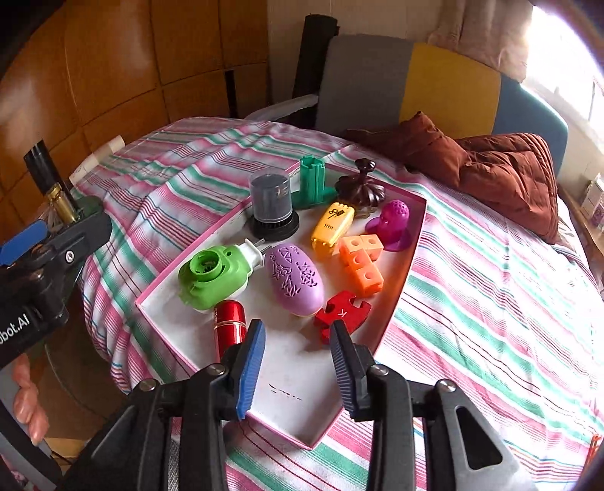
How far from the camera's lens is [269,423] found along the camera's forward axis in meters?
0.14

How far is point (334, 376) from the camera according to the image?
0.16 metres

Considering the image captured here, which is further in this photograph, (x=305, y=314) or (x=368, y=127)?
(x=368, y=127)

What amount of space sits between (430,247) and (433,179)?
0.20 metres

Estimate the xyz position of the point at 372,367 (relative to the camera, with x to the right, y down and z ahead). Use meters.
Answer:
(0.030, 0.040, 0.080)

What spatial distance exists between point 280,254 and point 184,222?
0.17 metres

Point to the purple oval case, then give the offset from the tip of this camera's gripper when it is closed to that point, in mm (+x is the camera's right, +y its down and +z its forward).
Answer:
(295, 280), offset (-2, -23, 58)

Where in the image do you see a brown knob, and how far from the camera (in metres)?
(361,189), 0.257 metres

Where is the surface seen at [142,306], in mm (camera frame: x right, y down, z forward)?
(-143, 39, 179)

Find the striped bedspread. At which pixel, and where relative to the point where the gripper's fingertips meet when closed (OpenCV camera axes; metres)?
(491,302), offset (0.232, 0.010, 0.073)

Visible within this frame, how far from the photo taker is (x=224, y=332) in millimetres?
162

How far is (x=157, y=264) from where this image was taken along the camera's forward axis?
0.24 metres

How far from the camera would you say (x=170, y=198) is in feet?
1.09

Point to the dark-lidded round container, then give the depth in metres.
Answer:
(272, 206), 0.229 metres

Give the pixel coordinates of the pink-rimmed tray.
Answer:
[412, 242]

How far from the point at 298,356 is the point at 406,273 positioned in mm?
119

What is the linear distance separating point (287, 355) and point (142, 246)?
241 millimetres

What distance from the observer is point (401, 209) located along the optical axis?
224mm

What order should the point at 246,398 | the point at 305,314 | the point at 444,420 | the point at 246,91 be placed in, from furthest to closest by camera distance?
the point at 246,91 → the point at 305,314 → the point at 246,398 → the point at 444,420

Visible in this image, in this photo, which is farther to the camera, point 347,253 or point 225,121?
point 225,121

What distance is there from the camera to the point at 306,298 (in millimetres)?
180

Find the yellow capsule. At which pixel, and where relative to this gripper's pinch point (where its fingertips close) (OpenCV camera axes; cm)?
[332,225], offset (3.5, -7.4, 9.6)

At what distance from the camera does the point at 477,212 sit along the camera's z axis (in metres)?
0.31
